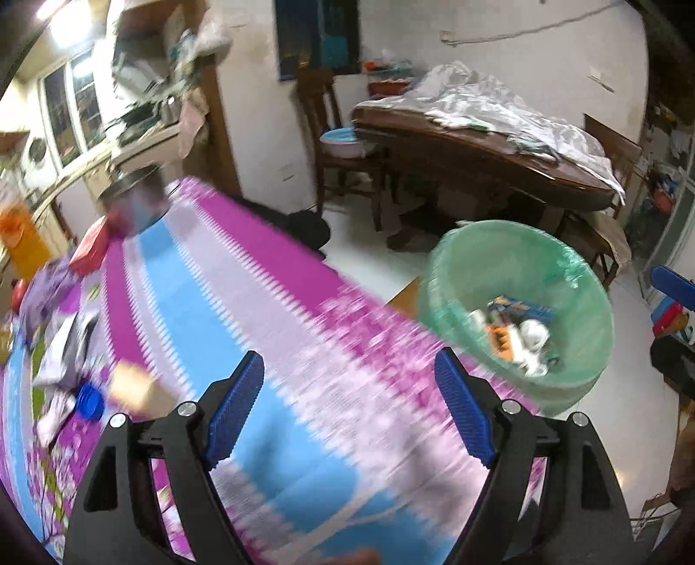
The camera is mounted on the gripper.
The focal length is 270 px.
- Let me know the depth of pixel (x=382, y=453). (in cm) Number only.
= 14.6
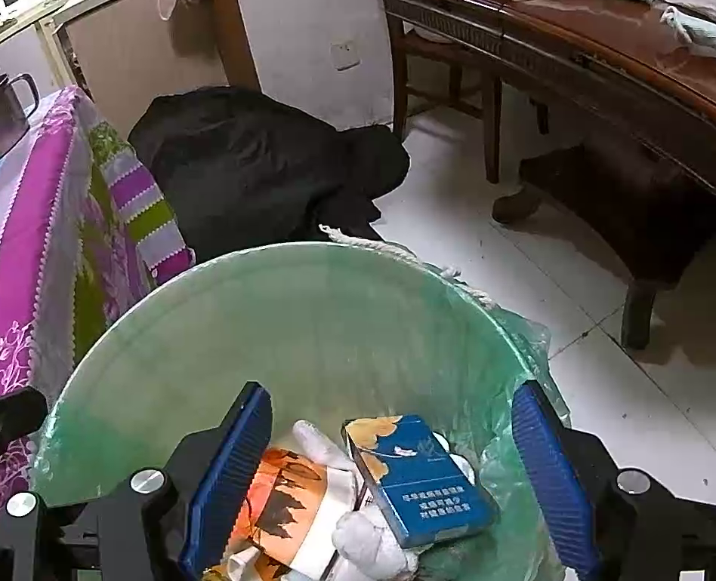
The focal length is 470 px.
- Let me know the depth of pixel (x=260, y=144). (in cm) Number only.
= 128.8
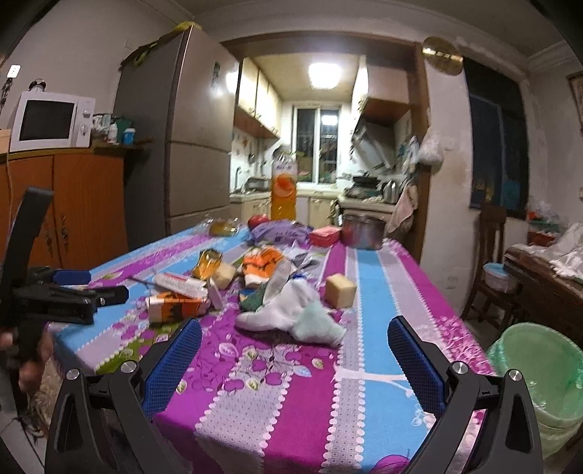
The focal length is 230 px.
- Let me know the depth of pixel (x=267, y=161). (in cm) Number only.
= 361.5
